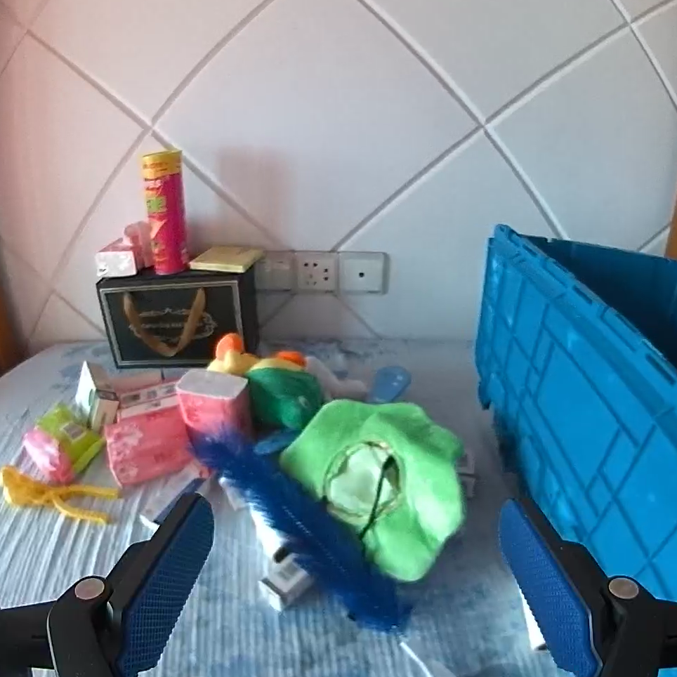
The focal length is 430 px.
Q: In the picture, would the blue crate located at (590, 343) be moved right or left to get to the green plush cloth located at (340, 454)?
A: right
B: left
A: B: left
Q: Would a robot that picked up the green plush cloth located at (340, 454) and carried it to the blue crate located at (590, 343) need to move it farther from the camera or closer to the camera?
A: closer
B: farther
A: A: closer
Q: compared to the blue crate located at (590, 343), is the yellow plastic clip farther from or closer to the camera?
A: farther
B: closer
A: A: farther
Q: In the camera's frame, what displacement brings the black gift box located at (161, 321) to where the green plush cloth located at (340, 454) is? Give left/right, up/down and forward/back.
A: 32.6 centimetres right / 18.0 centimetres down / 24.9 centimetres back
B: 32.6 centimetres right / 18.0 centimetres up / 24.9 centimetres back
C: 32.6 centimetres left / 18.0 centimetres up / 24.9 centimetres back
D: 32.6 centimetres left / 18.0 centimetres down / 24.9 centimetres back
A: A: 32.6 centimetres right / 18.0 centimetres down / 24.9 centimetres back
Q: Should the yellow plastic clip be slid right or left to be centred horizontally, assuming the camera doesn't move?
A: left
B: right
A: B: right
